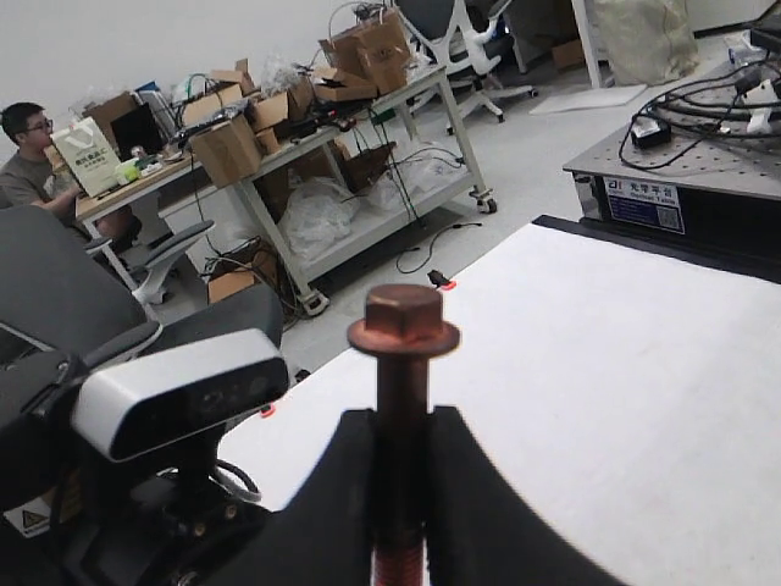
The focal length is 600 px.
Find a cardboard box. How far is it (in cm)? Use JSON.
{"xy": [226, 149], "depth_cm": 211.3}
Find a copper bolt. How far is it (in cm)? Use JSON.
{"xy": [403, 332], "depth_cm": 9.4}
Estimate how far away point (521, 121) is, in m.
3.325
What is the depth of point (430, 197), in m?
2.505
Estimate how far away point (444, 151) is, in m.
2.646
